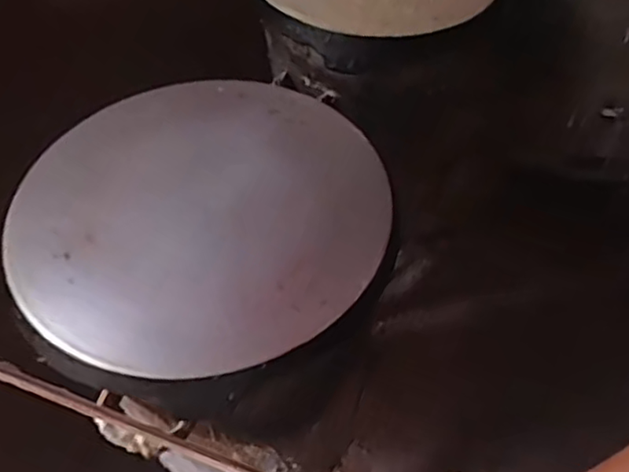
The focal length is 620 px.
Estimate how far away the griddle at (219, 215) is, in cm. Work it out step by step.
Edges: (2, 230), (392, 230)
Physical size ~ 40.7 cm
Size in pixels = 392 - 2 = 390 px
Distance from the camera = focal length * physical size / size in pixels = 620 * 40.7 / 390 = 64.7 cm
